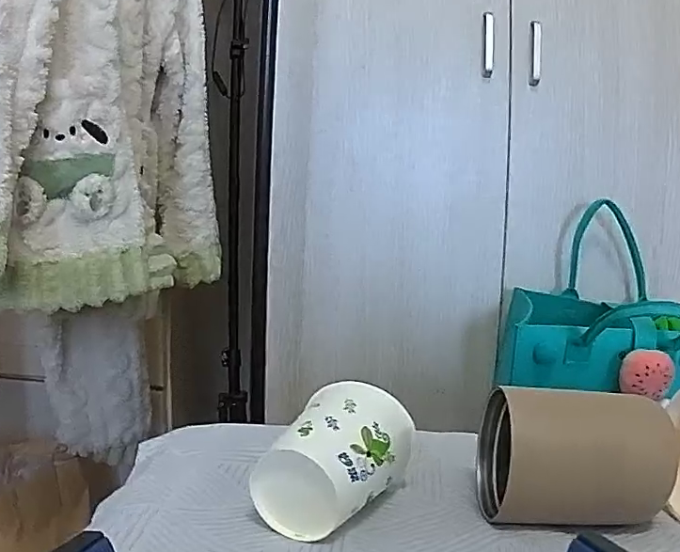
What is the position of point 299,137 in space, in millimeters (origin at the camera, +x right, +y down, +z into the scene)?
(-56, -196, 980)

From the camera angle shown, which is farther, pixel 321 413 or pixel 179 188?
pixel 179 188

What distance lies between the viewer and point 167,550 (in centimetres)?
31.1

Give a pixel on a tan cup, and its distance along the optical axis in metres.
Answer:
(575,456), 0.335 metres

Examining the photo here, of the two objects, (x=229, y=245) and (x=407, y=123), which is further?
(x=229, y=245)

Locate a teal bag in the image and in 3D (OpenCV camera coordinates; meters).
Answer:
(603,339), at (0.319, 0.070, 0.808)

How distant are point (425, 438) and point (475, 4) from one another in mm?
716

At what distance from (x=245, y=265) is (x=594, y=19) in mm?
720

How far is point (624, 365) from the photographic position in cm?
79.9

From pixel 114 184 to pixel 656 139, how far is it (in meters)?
0.781

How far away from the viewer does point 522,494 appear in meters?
0.333

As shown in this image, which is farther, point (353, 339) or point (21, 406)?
point (21, 406)

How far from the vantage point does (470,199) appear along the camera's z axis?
0.994m

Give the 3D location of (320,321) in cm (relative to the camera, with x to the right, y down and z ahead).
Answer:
(-2.8, 6.4, 100.6)

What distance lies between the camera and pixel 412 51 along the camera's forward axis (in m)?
0.971

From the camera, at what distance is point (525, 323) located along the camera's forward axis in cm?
82.3

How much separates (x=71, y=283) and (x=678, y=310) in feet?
2.459

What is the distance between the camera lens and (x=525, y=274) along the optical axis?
1005mm

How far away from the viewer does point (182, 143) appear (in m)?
0.920
